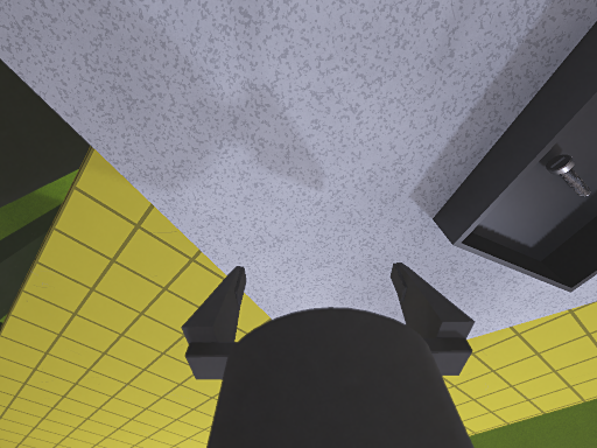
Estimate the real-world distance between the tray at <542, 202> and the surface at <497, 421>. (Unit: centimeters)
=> Estimated: 35.2 cm.
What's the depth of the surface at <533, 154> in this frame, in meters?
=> 0.129 m, roughly.
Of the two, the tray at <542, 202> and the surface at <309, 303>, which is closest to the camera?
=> It's the tray at <542, 202>.
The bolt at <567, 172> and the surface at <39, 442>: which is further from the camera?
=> The surface at <39, 442>, by depth.
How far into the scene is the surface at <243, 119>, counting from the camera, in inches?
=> 5.9 in.
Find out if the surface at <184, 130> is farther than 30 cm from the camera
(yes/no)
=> no
